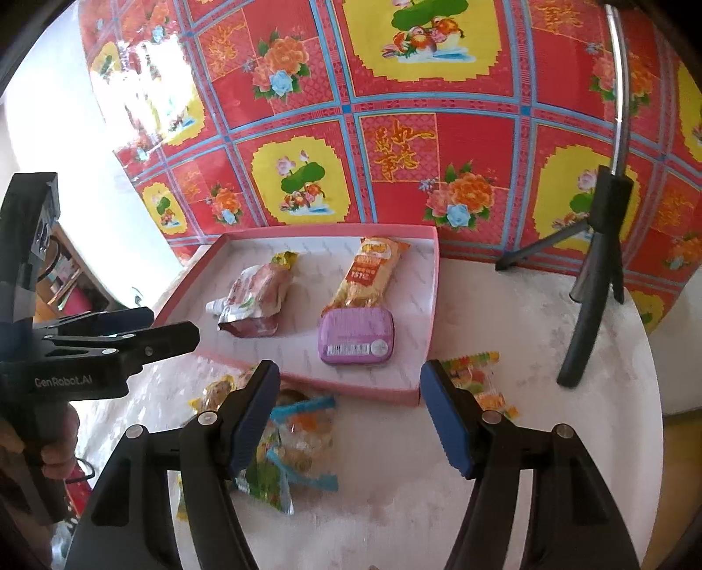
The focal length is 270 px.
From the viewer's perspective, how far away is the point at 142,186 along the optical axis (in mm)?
347

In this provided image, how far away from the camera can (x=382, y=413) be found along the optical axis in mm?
175

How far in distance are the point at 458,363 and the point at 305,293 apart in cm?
16.2

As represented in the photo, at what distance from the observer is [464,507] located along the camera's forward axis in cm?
11.7

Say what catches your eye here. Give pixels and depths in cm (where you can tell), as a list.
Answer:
- pink tray (431, 281)
- white spouted pouch (257, 298): 22.9 cm
- purple tin (357, 336): 20.0 cm
- black tripod (596, 281)
- gummy packet (478, 377): 15.9 cm
- long orange snack pack (372, 272): 23.9 cm

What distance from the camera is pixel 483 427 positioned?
0.067 m

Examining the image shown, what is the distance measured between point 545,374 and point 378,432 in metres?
0.135

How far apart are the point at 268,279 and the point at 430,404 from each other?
193 millimetres

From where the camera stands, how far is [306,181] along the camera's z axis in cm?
26.3

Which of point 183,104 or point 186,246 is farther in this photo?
point 186,246

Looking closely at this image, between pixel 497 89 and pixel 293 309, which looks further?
pixel 293 309

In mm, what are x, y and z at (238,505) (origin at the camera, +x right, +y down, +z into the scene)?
(-82, 153, 137)

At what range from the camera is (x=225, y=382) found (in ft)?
0.643

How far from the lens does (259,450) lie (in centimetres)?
14.3

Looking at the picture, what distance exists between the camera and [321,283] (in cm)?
27.5

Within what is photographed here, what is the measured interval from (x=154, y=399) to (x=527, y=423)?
33.5 cm

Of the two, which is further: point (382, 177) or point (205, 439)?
point (382, 177)

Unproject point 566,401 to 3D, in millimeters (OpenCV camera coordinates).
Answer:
(160, 81, 142)
